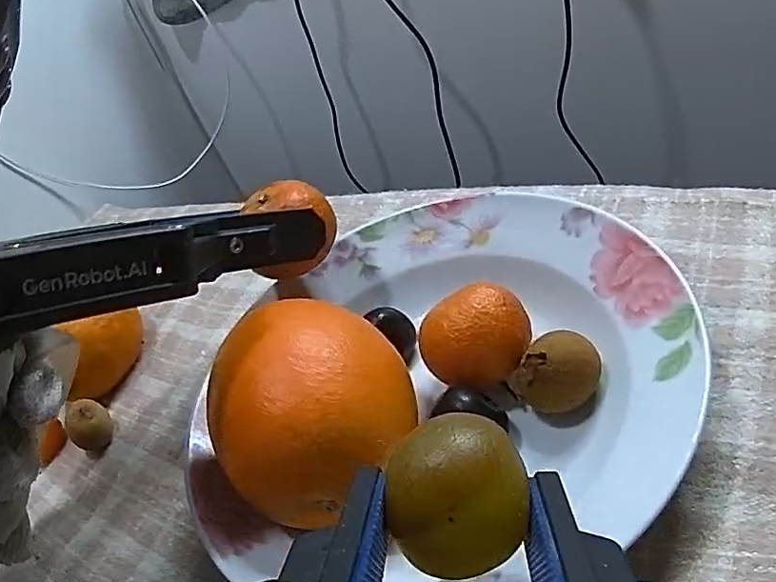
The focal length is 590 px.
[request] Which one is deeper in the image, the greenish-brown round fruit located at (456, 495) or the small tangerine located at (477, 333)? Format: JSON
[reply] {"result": "small tangerine"}
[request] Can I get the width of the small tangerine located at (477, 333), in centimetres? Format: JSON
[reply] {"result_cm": 3.7}
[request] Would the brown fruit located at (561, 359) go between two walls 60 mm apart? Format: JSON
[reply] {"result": true}
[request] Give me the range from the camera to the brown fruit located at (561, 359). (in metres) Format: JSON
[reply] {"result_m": 0.178}
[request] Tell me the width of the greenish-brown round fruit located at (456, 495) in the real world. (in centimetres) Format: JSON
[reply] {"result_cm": 2.8}
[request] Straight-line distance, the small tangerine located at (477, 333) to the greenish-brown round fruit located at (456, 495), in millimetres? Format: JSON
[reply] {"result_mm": 87}
